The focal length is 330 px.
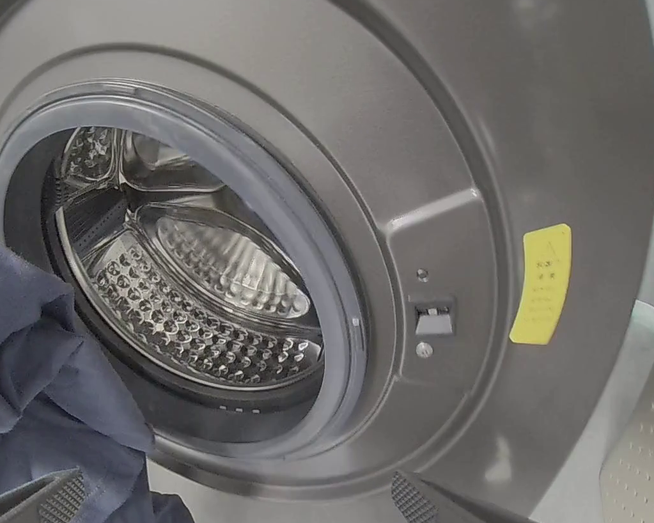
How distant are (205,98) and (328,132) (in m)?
0.054

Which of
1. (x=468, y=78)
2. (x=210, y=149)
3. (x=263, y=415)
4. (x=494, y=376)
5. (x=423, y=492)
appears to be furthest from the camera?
(x=263, y=415)

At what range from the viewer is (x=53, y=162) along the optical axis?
8.17 inches

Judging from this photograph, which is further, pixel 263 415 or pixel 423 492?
pixel 263 415

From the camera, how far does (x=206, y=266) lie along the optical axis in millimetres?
543

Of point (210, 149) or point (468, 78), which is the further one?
point (210, 149)

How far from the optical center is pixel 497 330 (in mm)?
149

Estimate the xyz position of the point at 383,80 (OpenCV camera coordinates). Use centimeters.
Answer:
(2.2, -6.4, 11.5)

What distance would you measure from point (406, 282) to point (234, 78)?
0.374ft

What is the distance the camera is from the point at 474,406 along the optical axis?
0.174m

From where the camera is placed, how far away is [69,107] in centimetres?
13.0

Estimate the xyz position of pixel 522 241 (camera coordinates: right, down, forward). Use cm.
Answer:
(7.7, -0.9, 12.8)

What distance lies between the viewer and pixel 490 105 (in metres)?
0.109

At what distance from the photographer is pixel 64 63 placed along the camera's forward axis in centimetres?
12.6

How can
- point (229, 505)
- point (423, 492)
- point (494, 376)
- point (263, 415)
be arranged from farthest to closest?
point (229, 505)
point (263, 415)
point (494, 376)
point (423, 492)

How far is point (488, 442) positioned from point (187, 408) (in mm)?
286

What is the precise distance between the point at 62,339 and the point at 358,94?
0.593 feet

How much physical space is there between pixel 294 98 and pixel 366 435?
20.0 centimetres

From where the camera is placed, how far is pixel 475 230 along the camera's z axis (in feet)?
0.438

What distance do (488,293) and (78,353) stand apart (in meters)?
0.208

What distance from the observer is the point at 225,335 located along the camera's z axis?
0.528m

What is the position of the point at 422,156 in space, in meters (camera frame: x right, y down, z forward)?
(0.037, -0.039, 0.126)

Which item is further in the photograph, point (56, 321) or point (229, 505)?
point (229, 505)
